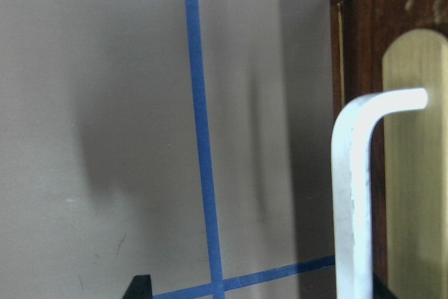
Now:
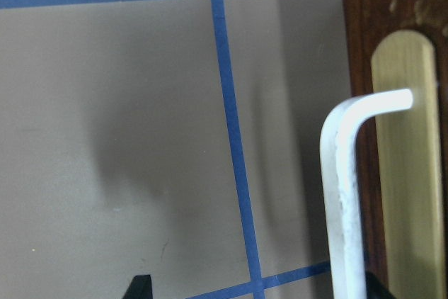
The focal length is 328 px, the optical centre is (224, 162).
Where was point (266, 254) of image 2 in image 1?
[228, 255]
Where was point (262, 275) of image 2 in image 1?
[224, 277]
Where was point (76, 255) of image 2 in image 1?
[22, 247]
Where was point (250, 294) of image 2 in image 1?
[210, 296]
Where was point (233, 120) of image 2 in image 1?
[201, 113]
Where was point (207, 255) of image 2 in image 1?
[166, 253]
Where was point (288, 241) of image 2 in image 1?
[252, 242]
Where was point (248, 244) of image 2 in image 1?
[210, 244]
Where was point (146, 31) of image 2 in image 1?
[113, 13]
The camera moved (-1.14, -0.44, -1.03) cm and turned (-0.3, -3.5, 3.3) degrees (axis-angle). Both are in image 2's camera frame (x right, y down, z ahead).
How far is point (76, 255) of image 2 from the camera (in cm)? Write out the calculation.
Match in image 1: (22, 247)
Lens distortion: small
Without the rotation = (22, 247) rotated by (0.3, 3.5, -3.3) degrees = (54, 253)
Parallax in x = 54 - 76 = -22 px
Pixels from centre = 54 - 224 = -170 px
Depth = (focal length * move right - pixels from centre * move ahead) / parallax = (328 * (-1.14) - (-170) * (-1.03)) / (-22) = (-373.92 - 175.1) / (-22) = -549.02 / (-22) = 25.0 cm
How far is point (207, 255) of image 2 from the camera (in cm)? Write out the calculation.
Match in image 1: (166, 253)
Lens distortion: small
Without the rotation = (166, 253) rotated by (0.3, 3.5, -3.3) degrees = (192, 253)
Parallax in x = 192 - 207 = -15 px
Pixels from centre = 192 - 224 = -32 px
Depth = (focal length * move right - pixels from centre * move ahead) / parallax = (328 * (-1.14) - (-32) * (-1.03)) / (-15) = (-373.92 - 32.96) / (-15) = -406.88 / (-15) = 27.1 cm
